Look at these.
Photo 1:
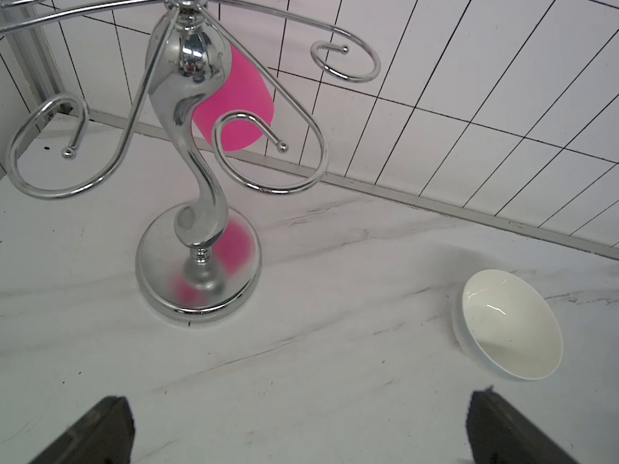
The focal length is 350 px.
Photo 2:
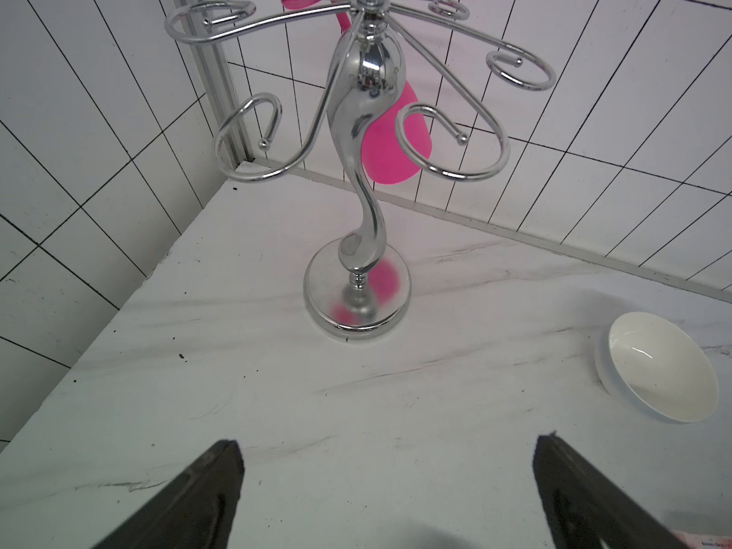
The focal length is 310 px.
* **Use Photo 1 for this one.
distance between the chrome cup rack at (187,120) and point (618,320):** 63.5 cm
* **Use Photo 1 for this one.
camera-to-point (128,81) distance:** 47.8 cm
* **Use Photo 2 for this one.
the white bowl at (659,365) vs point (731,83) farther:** The white bowl at (659,365)
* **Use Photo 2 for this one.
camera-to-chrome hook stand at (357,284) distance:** 40.1 cm
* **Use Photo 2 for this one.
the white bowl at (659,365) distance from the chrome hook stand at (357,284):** 39.0 cm
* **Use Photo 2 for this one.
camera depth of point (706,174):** 37.5 cm
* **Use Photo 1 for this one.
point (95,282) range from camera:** 38.9 cm
